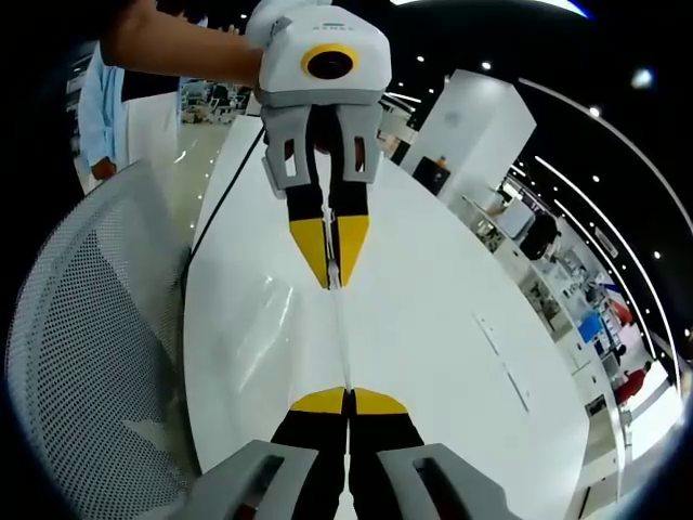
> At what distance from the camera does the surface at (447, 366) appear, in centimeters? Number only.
35.0
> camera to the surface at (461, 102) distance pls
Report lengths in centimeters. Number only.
209.5
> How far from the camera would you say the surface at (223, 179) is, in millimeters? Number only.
467
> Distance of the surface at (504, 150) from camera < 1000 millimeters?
Nope
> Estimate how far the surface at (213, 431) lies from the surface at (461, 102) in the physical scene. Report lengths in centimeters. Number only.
352.7
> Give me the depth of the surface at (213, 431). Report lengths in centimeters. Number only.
15.7
